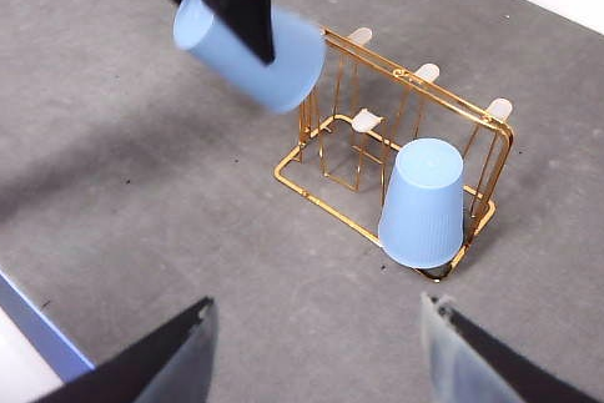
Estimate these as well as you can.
width across the racked cup at <422, 206> (meters): 0.07
the held cup at <282, 74> vs the rack at <320, 186> nearer: held cup
